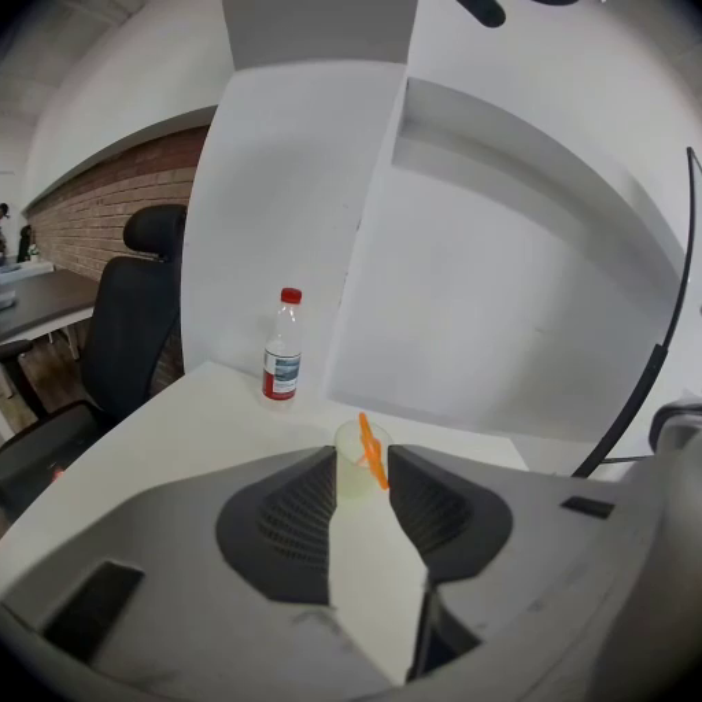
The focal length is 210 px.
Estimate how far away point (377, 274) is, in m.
0.490
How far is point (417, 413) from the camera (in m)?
0.610
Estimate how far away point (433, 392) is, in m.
0.581
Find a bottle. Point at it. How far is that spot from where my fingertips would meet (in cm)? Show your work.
Where the fingertips would meet: at (362, 442), depth: about 11.0 cm
Bottle: at (283, 348), depth: about 31.7 cm
Forward = object depth - fingertip depth = 31.7 - 11.0 = 20.7 cm
Right of the fingertips: about -11.0 cm
Down from the fingertips: about -5.1 cm
Total distance = sqrt(forward^2 + right^2 + down^2) = sqrt(20.7^2 + (-11.0)^2 + (-5.1)^2) = 24.0 cm
